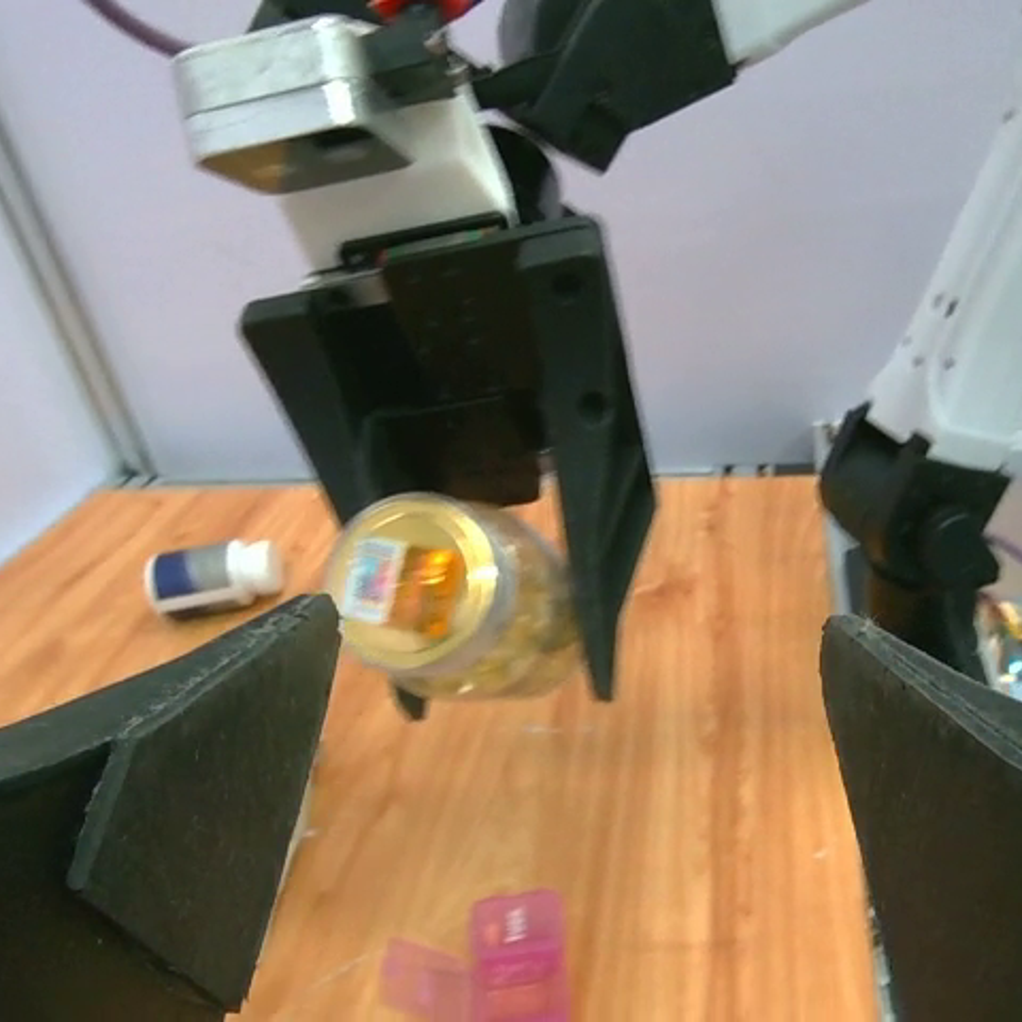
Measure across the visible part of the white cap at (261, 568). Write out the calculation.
Real size ≈ 3.6 cm
Edges: (231, 571), (282, 566)
Size in pixels = √((282 - 231)² + (571 - 566)²) = 51 px
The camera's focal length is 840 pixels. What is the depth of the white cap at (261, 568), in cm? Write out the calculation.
Distance from the camera = focal length × real size / size in pixels = 840 × 3.6 / 51 = 59.3 cm
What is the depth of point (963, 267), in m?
0.385
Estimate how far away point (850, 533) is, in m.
0.446
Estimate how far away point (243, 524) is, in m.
0.746
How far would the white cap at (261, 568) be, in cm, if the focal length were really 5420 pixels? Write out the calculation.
Distance from the camera = focal length × real size / size in pixels = 5420 × 3.6 / 51 = 382.6 cm
